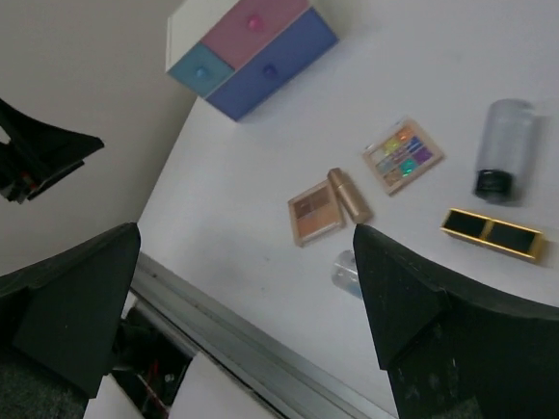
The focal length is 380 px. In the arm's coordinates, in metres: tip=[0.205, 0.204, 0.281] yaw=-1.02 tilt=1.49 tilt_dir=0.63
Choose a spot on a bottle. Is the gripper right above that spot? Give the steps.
Bottle: at (504, 148)
Spot straight below the gripper: (471, 338)
Offset right in the picture ≈ 0.078 m
Offset up in the picture ≈ 0.144 m
Picture right, in the arm's axes = (cos(yaw), sin(yaw)) = (cos(-1.02), sin(-1.02)) = (0.523, -0.852)
Picture up, in the arm's axes = (-sin(yaw), cos(yaw)) = (0.852, 0.523)
Move = offset right × picture right + offset up × picture up = 0.078 × (0.523, -0.852) + 0.144 × (0.852, 0.523) = (0.163, 0.009) m
Target = tip + move = (0.205, 0.204) + (0.163, 0.009) = (0.368, 0.213) m
Distance to move = √(0.163² + 0.009²) = 0.163 m
Lined up (within 0.02 m)? 0.163 ≥ 0.02, so no
